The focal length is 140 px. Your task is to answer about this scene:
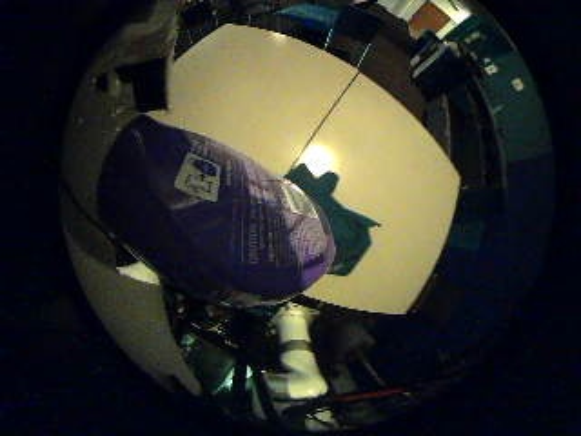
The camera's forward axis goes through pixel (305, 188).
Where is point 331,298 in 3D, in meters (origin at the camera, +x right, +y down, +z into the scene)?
(0.080, 0.378, 0.356)

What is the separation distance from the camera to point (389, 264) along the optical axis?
15.54 inches

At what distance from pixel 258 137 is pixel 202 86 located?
36.1cm

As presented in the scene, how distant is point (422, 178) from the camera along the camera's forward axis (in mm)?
450

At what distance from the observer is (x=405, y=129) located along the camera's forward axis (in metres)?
0.465

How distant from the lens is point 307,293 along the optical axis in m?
0.350

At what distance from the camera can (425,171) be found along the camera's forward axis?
458 mm

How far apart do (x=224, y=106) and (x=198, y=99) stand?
13.6 centimetres

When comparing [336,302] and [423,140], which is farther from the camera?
[423,140]

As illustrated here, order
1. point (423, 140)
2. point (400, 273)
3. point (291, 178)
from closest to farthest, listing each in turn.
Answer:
point (291, 178) < point (400, 273) < point (423, 140)

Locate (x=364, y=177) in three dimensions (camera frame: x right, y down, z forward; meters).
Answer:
(0.181, -0.019, 0.413)

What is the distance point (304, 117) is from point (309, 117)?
1.7 centimetres

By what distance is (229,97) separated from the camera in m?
0.380

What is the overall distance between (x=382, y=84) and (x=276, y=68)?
1899 mm

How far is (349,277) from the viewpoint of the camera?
37.3 cm

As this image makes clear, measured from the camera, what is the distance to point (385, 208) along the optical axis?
0.413m

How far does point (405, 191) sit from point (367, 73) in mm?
1993

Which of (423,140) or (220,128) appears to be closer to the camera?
(220,128)

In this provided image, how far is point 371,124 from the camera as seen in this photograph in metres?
0.440

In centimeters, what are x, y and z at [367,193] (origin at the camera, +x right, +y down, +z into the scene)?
(19.2, 3.3, 40.9)

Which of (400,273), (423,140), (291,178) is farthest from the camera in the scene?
(423,140)

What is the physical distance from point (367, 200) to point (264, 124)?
397 mm

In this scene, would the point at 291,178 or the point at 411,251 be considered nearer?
the point at 291,178
